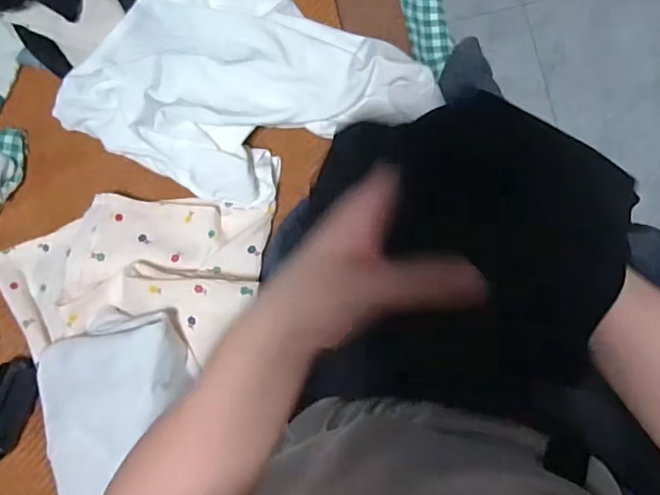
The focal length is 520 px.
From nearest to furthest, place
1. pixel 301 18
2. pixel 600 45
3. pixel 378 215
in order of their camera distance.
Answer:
pixel 378 215, pixel 301 18, pixel 600 45

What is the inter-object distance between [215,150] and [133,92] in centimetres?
13.4

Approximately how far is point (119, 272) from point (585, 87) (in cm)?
100.8

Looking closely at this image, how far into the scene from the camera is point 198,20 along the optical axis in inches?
24.06

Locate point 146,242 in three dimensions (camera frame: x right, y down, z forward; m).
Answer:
(-0.215, -0.012, 0.623)

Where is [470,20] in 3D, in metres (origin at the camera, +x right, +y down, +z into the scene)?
(0.319, -0.521, 1.126)

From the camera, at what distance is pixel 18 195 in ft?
2.209

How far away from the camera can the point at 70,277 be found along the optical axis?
2.039 ft

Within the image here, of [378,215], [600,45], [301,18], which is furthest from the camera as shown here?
[600,45]

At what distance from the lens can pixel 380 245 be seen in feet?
0.921

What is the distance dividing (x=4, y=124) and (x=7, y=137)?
2.5 cm

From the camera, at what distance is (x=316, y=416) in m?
0.534

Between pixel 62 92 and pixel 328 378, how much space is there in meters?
0.467

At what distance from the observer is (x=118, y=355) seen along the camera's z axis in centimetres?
55.5

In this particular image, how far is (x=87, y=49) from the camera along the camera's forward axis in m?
0.614

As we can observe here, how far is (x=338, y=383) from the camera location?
56.2cm

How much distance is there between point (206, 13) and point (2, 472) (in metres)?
0.594

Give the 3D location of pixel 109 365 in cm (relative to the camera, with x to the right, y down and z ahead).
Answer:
(-22.3, 11.3, 56.0)

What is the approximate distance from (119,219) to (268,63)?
25.4 centimetres

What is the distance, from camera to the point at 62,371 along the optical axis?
1.943 feet

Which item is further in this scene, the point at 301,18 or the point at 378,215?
the point at 301,18

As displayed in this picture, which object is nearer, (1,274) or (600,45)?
(1,274)

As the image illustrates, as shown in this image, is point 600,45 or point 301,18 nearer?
point 301,18
